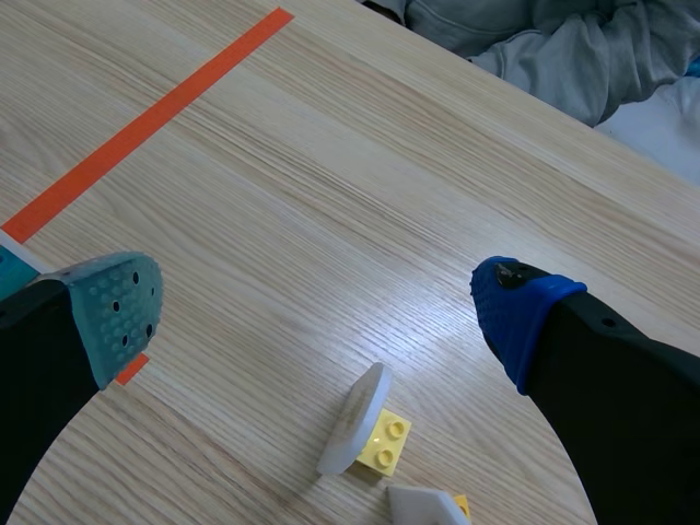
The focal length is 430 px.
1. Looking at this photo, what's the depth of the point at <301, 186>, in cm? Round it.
33 cm
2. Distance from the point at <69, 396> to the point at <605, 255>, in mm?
372 mm
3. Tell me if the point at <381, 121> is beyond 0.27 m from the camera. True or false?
true
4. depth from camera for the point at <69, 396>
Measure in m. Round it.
0.09 m
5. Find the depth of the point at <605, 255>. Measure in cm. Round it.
35 cm
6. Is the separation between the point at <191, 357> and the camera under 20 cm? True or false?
false
